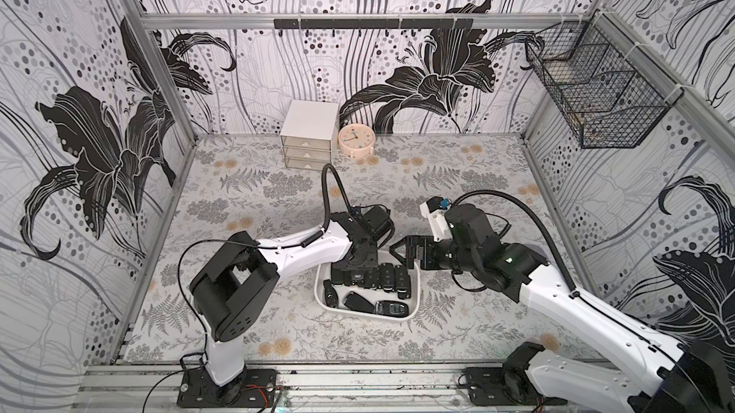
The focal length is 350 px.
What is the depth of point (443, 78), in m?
1.106
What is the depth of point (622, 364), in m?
0.446
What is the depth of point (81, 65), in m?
0.748
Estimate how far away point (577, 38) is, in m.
0.964
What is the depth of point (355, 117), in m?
1.223
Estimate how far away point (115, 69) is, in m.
0.861
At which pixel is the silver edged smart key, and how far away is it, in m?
(388, 308), 0.845 m
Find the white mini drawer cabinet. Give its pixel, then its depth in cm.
(310, 128), 107.2 cm
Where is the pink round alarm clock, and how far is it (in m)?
(355, 140), 1.188 m
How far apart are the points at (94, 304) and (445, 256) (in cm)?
78.5
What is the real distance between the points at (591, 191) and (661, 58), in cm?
37.2
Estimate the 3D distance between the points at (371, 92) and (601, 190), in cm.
69.5
